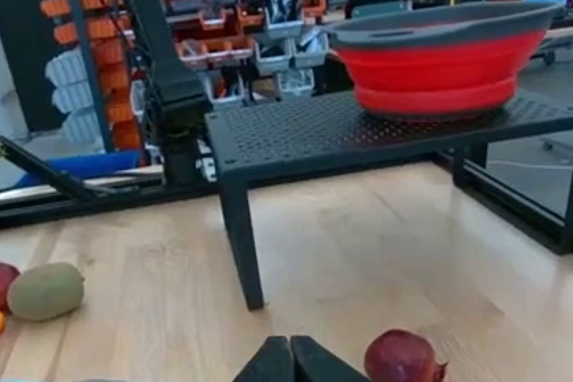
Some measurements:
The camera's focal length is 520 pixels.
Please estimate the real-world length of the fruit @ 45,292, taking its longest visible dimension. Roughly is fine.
0.07 m
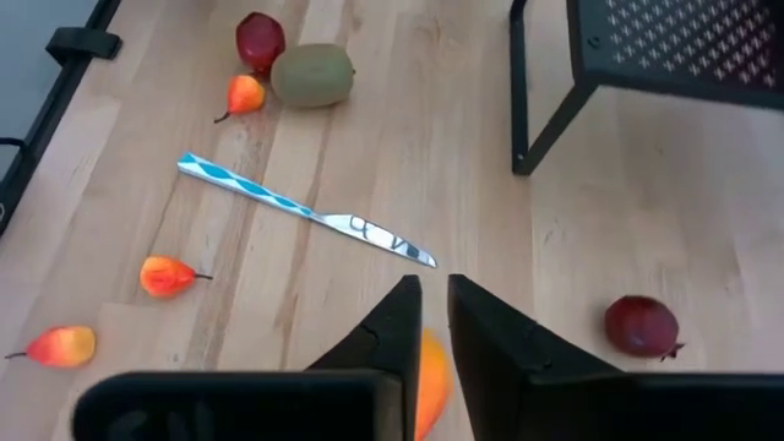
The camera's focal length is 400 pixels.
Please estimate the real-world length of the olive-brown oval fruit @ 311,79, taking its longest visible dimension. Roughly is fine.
0.07 m
